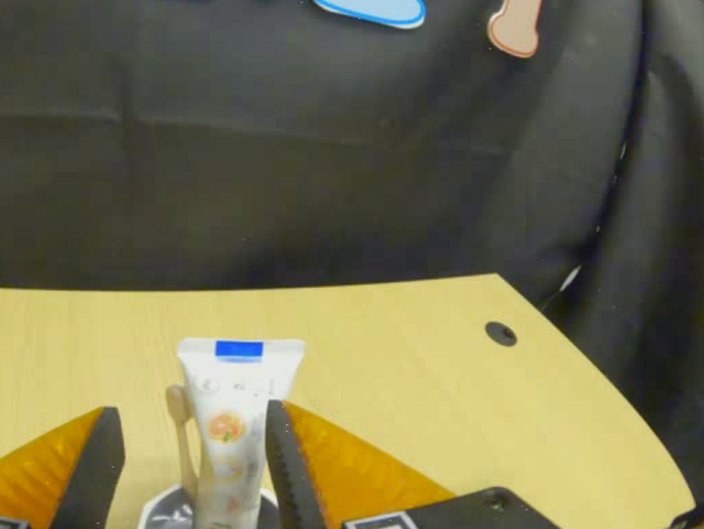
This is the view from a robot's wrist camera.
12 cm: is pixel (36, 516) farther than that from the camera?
no
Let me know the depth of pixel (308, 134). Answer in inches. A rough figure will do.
23 in
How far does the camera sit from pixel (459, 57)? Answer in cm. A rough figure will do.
62 cm
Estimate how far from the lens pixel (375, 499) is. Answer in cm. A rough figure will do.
10 cm
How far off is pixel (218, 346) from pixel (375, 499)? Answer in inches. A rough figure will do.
4 in
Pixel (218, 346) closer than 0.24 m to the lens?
yes
